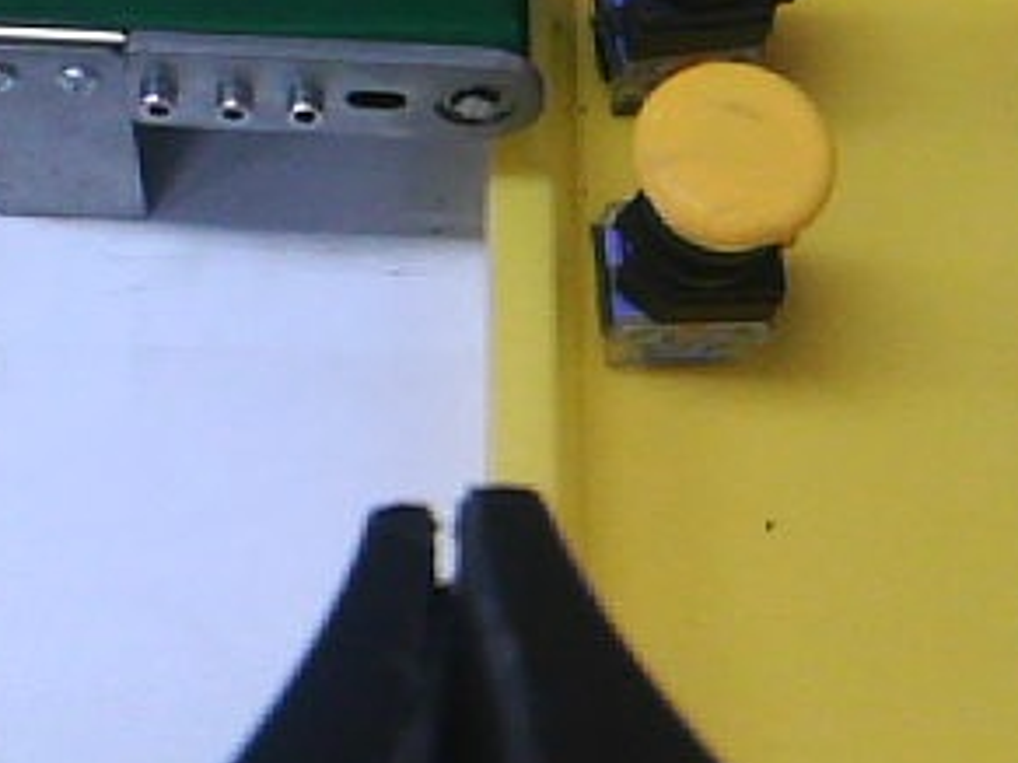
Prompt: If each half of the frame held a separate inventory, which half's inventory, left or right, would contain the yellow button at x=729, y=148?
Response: right

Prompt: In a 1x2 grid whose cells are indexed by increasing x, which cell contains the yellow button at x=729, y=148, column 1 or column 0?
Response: column 1

